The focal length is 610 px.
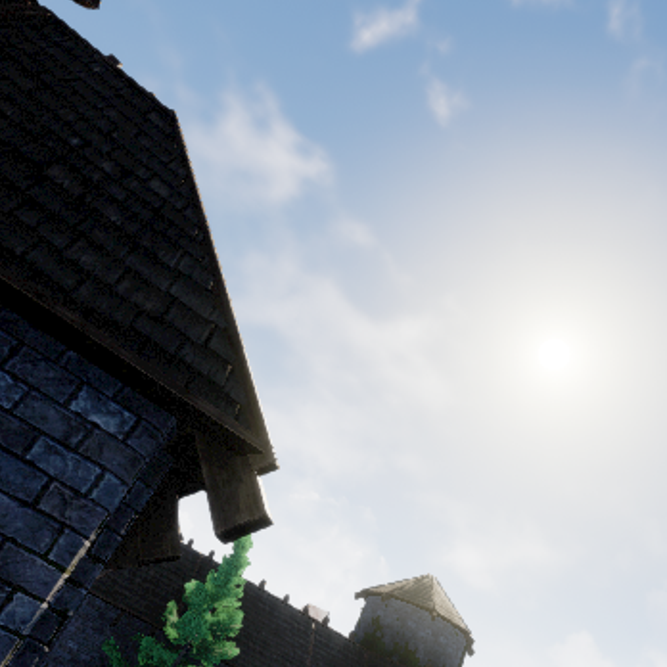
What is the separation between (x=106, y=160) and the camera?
16.6ft

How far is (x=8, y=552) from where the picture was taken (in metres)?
3.41

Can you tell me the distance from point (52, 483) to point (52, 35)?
14.4 feet

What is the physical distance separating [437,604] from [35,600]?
2876cm

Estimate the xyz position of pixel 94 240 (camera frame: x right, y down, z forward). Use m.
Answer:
(-1.50, -0.57, 4.18)

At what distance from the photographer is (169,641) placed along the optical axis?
2231 centimetres

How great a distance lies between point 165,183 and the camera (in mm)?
5467

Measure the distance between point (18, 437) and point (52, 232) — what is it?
123cm

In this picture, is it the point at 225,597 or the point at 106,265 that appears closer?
the point at 106,265

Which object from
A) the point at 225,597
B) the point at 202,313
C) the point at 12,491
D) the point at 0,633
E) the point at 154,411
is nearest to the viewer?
the point at 0,633

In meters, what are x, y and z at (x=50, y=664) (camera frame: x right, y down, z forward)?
(-9.30, 11.10, 20.72)

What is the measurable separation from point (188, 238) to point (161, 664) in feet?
60.1

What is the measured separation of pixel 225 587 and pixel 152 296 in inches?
764

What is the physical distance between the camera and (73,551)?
11.7 feet

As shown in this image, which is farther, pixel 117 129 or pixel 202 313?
pixel 117 129

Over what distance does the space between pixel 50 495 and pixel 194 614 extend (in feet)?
59.0

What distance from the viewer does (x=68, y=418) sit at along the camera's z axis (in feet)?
12.4

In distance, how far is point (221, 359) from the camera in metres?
4.12

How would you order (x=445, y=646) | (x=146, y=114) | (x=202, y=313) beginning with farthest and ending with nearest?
1. (x=445, y=646)
2. (x=146, y=114)
3. (x=202, y=313)

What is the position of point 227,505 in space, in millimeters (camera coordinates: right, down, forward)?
(-579, 976, 3457)

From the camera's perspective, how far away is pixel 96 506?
369 cm

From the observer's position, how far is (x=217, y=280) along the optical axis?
4.74 m

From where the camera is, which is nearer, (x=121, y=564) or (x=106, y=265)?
(x=106, y=265)
